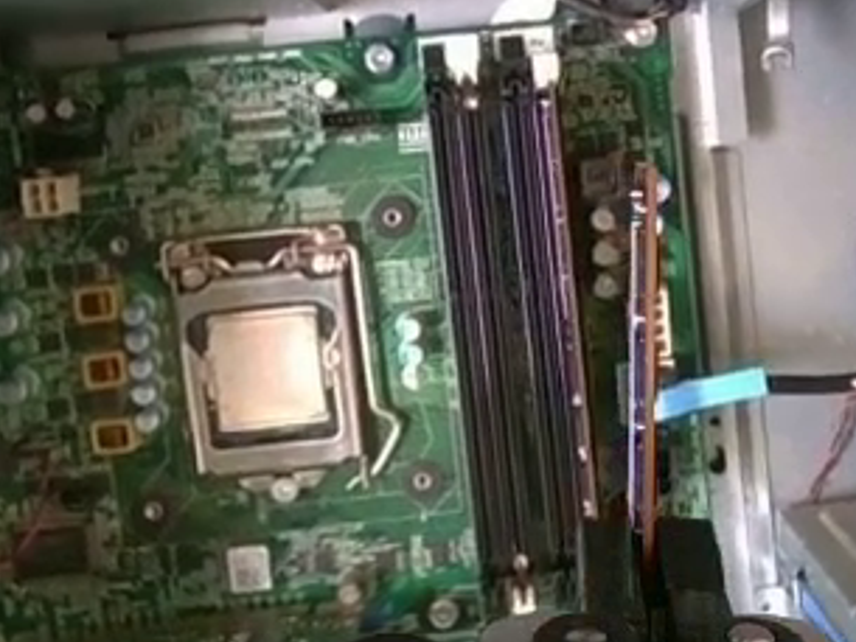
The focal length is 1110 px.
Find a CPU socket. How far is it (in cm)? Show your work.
Location: (270, 304)
Edge pixels: (263, 233), (303, 477)
Size in pixels = sqrt((303 - 263)^2 + (477 - 233)^2) = 247 px
Physical size ≈ 6.8 cm
Depth = focal length * physical size / size in pixels = 1110 * 6.8 / 247 = 30.6 cm
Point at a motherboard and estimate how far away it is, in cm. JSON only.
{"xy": [152, 430], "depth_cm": 30.1}
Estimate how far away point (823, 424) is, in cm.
33.4
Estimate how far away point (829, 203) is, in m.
0.331
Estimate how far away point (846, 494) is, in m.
0.336
